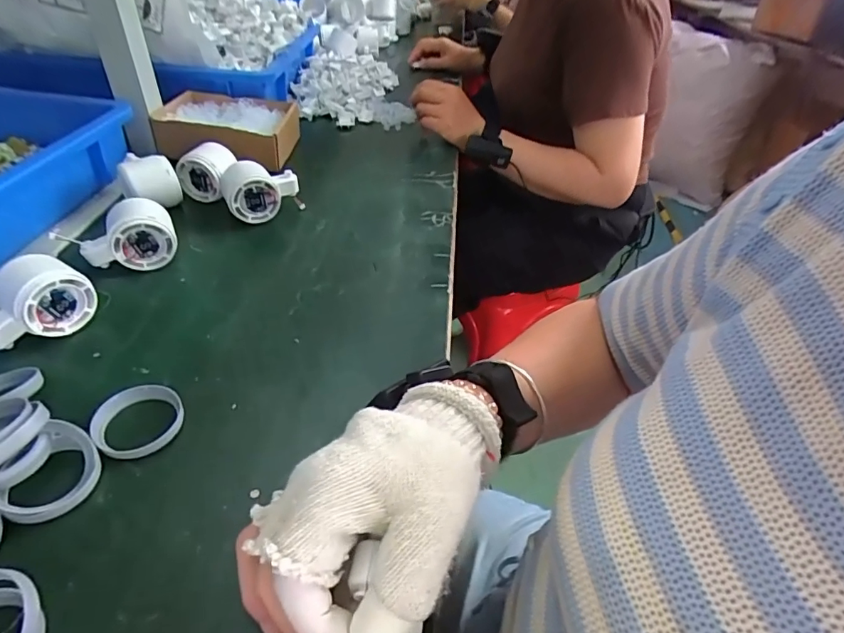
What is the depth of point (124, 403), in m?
0.349
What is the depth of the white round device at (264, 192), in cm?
57.7
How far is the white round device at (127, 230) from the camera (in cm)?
48.9
